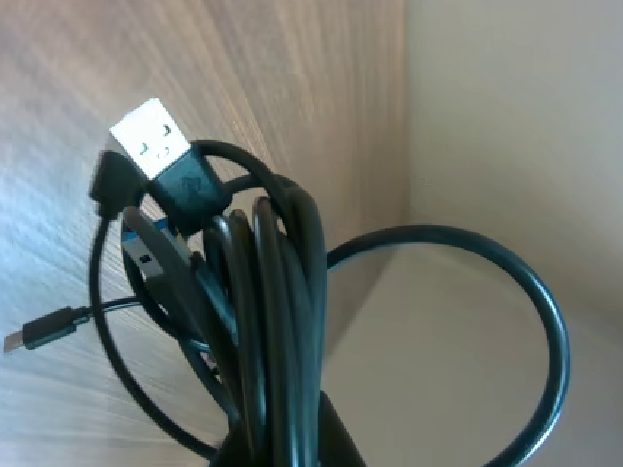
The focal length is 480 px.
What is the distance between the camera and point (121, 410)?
0.383 m

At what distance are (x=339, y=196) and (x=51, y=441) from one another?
392mm

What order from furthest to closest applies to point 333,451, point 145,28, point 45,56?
point 145,28 > point 45,56 > point 333,451

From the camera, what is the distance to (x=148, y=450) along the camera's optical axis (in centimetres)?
45.1

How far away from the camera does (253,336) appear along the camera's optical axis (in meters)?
0.072

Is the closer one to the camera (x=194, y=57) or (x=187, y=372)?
(x=194, y=57)

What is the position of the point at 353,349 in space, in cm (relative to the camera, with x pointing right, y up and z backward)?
(8.3, -23.1, -94.2)

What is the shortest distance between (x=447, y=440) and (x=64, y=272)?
0.773 meters

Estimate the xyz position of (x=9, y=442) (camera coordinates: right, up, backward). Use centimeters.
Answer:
(-19.3, -13.4, -28.9)

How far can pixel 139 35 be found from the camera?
24.5 centimetres

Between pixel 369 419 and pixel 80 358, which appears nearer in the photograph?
pixel 80 358

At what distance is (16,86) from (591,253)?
0.749m

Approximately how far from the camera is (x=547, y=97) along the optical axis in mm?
515

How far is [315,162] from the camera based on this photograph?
0.488 m

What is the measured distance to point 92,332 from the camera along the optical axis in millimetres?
311

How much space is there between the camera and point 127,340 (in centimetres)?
34.9

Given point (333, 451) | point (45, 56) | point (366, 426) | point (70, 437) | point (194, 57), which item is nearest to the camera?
point (333, 451)

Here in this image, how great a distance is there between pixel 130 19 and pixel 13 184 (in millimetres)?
100

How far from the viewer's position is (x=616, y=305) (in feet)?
2.618

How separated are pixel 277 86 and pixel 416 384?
0.693 meters

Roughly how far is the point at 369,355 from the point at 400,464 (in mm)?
202

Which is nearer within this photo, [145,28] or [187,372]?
[145,28]

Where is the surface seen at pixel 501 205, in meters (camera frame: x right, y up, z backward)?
(0.292, 0.043, -0.741)
